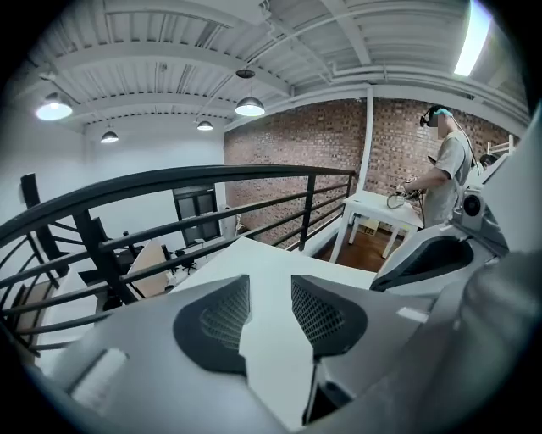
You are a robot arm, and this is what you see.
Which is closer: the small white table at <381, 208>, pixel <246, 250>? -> pixel <246, 250>
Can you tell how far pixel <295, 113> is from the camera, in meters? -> 2.68 meters
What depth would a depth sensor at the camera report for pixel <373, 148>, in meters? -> 1.80 meters
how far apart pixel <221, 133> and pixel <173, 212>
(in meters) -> 4.32 meters
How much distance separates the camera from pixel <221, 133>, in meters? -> 5.29 meters
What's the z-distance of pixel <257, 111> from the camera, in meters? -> 1.94 meters
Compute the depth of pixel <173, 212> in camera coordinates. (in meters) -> 4.96 meters
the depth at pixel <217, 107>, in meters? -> 3.24 meters
